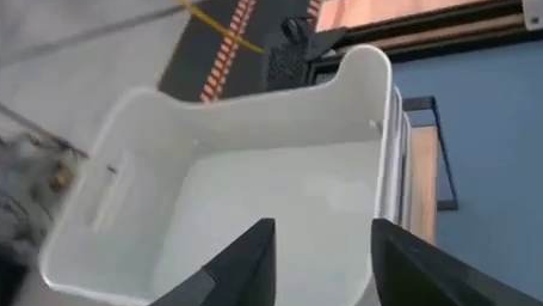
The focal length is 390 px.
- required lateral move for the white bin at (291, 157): left
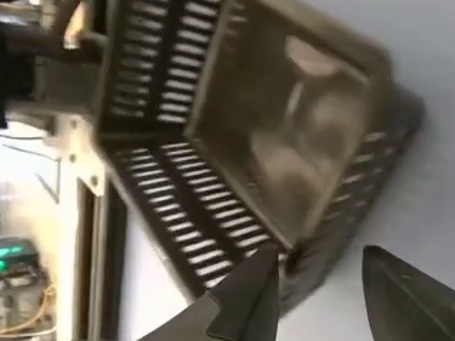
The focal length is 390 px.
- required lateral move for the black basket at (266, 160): left
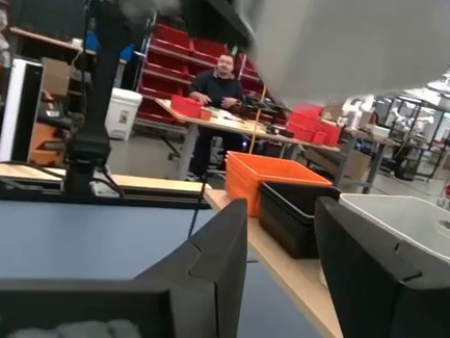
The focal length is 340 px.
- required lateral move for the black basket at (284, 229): right
